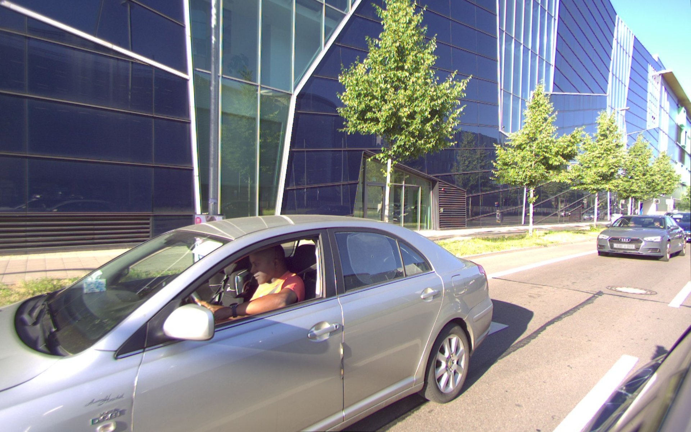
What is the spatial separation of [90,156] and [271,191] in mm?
5311

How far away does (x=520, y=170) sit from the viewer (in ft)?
56.8

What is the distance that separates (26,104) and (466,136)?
19.2 metres

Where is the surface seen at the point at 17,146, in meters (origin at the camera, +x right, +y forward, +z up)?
(-7.56, 8.36, 1.46)

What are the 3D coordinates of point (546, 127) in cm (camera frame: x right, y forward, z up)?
(922, 1600, 364)

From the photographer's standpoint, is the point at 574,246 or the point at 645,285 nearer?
the point at 645,285

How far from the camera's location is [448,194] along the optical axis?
19.7 metres

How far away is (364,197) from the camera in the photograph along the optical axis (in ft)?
52.9

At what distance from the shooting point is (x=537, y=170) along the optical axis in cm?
1656

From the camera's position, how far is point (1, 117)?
8136 millimetres

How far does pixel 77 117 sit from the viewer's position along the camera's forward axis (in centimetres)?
903

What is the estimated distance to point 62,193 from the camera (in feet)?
29.2

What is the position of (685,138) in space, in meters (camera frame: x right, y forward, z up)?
(71.17, 73.87, 14.57)

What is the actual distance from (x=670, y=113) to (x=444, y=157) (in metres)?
67.8

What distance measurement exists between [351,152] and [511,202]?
1493 cm

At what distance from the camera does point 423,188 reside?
66.6 ft

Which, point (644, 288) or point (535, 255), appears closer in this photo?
point (644, 288)

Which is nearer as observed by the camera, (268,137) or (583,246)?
(583,246)

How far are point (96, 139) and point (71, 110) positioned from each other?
0.83 metres

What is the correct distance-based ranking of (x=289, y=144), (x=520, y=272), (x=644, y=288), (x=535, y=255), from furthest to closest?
(x=289, y=144) > (x=535, y=255) > (x=520, y=272) > (x=644, y=288)

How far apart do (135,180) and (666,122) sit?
7935 cm

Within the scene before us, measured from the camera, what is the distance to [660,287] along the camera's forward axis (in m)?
6.89

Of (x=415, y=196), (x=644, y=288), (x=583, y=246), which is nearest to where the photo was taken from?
(x=644, y=288)
